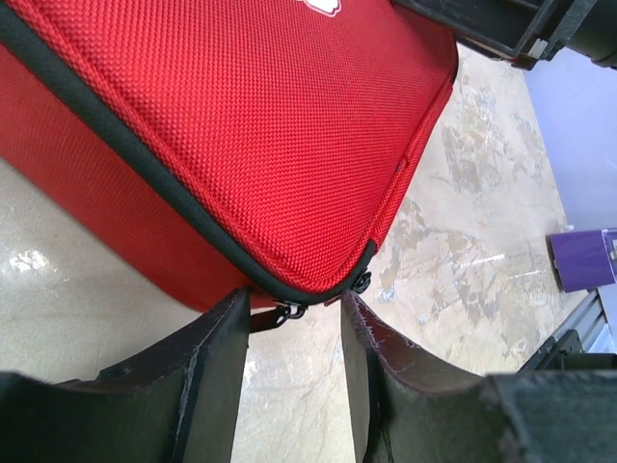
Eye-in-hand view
> From where this photo was taken, how far away is the rounded-square red fabric zip case @ (236, 144)? Reply in plain English.
Judging by eye, the rounded-square red fabric zip case @ (236, 144) is 4.8 inches from the camera.
> In the photo, does the rounded-square red fabric zip case @ (236, 144) appear to the left of the hand?
yes
